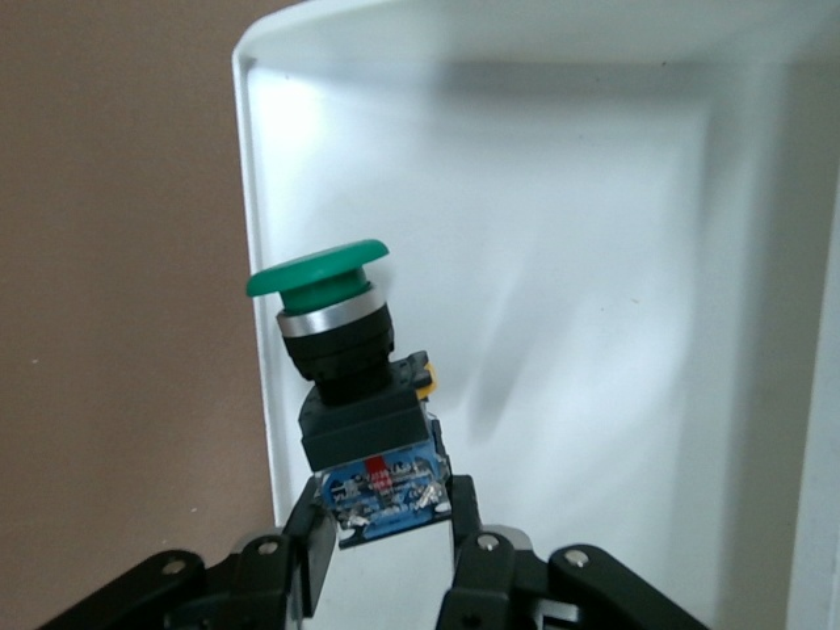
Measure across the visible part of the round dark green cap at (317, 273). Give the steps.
True size: about 1.4 cm
Edge pixels: (312, 255), (328, 305)
Size in the image = sqrt((328 - 312)^2 + (305 - 255)^2) = 52 px
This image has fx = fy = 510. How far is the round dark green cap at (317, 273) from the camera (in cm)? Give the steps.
Depth = focal length * true size / size in the image = 510 * 1.4 / 52 = 13.7 cm
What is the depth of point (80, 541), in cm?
25.9
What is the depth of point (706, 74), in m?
0.229
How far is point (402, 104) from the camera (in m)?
0.227
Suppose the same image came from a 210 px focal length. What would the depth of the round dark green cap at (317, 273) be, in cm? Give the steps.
Depth = focal length * true size / size in the image = 210 * 1.4 / 52 = 5.7 cm
